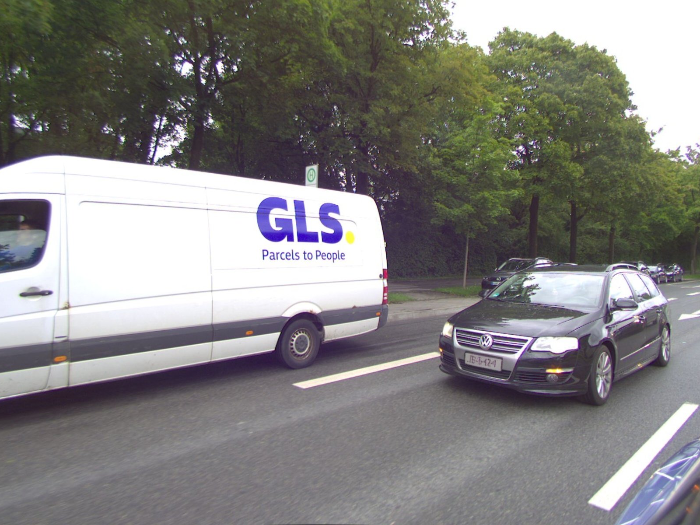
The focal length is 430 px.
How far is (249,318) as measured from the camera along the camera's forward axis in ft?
18.0

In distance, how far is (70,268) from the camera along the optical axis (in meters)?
4.09

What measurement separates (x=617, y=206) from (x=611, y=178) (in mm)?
6797

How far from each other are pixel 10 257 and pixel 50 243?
0.37m

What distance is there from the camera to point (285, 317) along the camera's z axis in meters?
5.85

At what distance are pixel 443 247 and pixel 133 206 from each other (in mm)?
26463

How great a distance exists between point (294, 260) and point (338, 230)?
1.00 meters

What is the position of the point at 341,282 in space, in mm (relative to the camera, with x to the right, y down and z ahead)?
(-145, 296, 6641)

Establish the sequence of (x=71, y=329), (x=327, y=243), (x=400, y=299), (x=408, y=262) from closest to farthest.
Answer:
(x=71, y=329) < (x=327, y=243) < (x=400, y=299) < (x=408, y=262)

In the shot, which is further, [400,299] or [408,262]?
[408,262]

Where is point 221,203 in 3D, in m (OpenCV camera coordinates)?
(-1.61, -0.71, 5.33)

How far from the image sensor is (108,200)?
4.42 metres

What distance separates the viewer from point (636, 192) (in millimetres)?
26943

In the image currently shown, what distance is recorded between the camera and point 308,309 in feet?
20.1

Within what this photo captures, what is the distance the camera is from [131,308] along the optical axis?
4473mm

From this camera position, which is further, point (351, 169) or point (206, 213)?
point (351, 169)

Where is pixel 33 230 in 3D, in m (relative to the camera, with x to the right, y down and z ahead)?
(-2.98, -0.29, 3.89)

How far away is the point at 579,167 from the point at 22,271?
2279cm

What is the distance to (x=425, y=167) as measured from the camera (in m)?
21.6

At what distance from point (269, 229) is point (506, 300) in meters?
3.25

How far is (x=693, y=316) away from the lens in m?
12.4

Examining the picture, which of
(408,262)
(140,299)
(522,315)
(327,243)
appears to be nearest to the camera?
(140,299)

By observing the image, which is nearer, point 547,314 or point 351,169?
point 547,314
